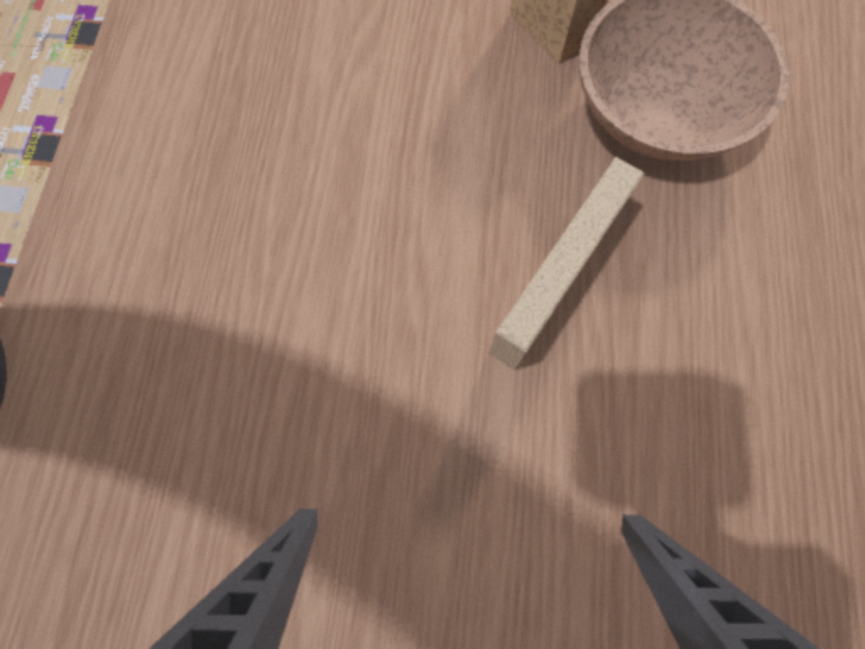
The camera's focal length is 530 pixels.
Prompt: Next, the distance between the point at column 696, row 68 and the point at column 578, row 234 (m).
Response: 0.115 m.

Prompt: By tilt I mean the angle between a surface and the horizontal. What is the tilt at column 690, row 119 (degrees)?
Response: 0°.

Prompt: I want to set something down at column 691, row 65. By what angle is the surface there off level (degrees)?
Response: 45°.

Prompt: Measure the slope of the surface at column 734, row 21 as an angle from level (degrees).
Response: 72°.

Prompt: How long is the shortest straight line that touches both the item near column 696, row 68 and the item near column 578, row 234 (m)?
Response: 0.013 m.

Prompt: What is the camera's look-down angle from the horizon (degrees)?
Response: 74°.

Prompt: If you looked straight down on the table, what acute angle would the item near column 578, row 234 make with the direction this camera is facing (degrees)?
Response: 39°.

